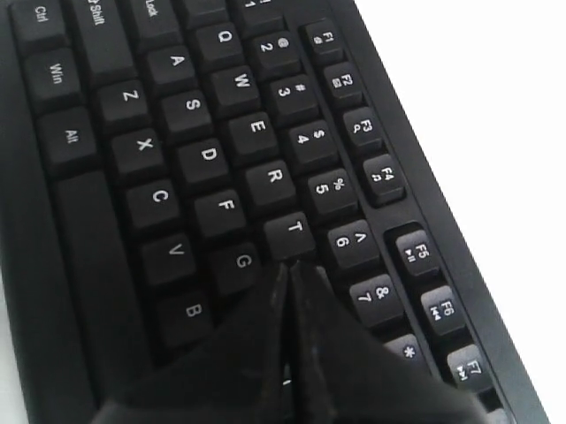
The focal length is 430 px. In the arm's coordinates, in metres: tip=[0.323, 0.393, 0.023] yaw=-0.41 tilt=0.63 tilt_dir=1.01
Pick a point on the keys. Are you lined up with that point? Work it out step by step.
Keys: at (204, 169)
Going straight down, the gripper lands at: (281, 315)
Offset right in the image ≈ -0.027 m
Offset up in the image ≈ 0.047 m
Image right, in the arm's axes = (cos(yaw), sin(yaw)) = (cos(-0.41), sin(-0.41)) = (0.917, -0.399)
Image up, in the arm's axes = (-sin(yaw), cos(yaw)) = (0.399, 0.917)
Move = offset right × image right + offset up × image up = -0.027 × (0.917, -0.399) + 0.047 × (0.399, 0.917) = (-0.006, 0.054) m
Goal = tip + move = (0.323, 0.393) + (-0.006, 0.054) = (0.317, 0.447) m
Distance to move = √((-0.006)² + 0.054²) = 0.054 m
Lined up (within 0.02 m)? 0.054 ≥ 0.02, so no
